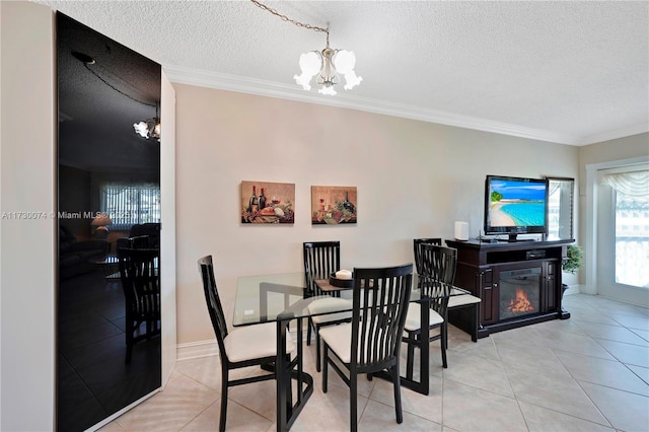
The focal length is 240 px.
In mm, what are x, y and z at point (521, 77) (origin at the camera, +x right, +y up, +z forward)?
(1931, 1355, 2381)

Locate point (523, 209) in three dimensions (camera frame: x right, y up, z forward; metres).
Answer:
(2.72, 0.09, 3.32)

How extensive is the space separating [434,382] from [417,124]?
9.31ft

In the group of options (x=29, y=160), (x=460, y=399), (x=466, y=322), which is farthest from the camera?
(x=466, y=322)

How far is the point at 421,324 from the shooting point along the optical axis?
1919 millimetres

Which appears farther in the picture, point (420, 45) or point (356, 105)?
point (356, 105)

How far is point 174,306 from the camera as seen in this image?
2.23 metres

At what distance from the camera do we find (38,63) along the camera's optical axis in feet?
4.31

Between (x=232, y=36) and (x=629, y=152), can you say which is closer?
(x=232, y=36)

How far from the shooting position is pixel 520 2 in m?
1.53

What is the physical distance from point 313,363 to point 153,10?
3.03 meters

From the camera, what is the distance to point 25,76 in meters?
1.29

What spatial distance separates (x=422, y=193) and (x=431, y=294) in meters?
1.60

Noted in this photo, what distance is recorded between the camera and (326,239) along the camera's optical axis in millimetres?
2795

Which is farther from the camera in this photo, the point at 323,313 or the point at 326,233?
the point at 326,233

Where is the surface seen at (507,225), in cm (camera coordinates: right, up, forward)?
(245, -13, 326)

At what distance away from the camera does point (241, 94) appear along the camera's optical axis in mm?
2502

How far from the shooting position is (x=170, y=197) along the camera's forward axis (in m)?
2.14

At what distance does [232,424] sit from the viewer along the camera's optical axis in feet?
5.26

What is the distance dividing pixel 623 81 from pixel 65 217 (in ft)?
15.7

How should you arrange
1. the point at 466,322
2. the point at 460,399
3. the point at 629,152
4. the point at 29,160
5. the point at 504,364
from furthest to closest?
the point at 629,152 → the point at 466,322 → the point at 504,364 → the point at 460,399 → the point at 29,160

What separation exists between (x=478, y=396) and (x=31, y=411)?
2.81 metres

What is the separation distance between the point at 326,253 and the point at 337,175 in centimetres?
90
